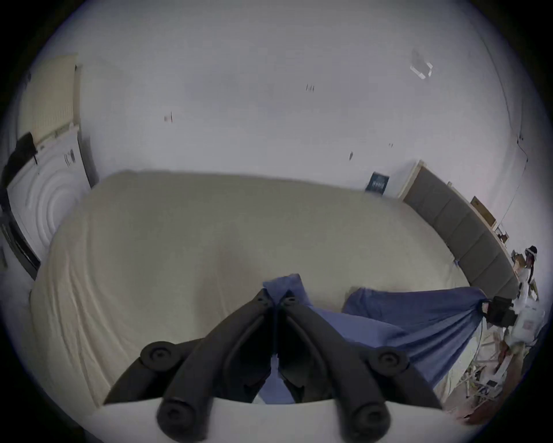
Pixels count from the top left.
From the camera's point of view, is the spot at pixel <161, 226> more than 60 cm away? No.
So how far away from us is the spot at pixel <246, 223> in this picture? Answer in cm. No need to be exact. Number only. 51
Can you tell if the spot at pixel <219, 225> is closer to the camera than the spot at pixel <363, 303>? No.
From the camera, how far is the spot at pixel <342, 291>? Answer in cm. No need to be exact. Number only. 38
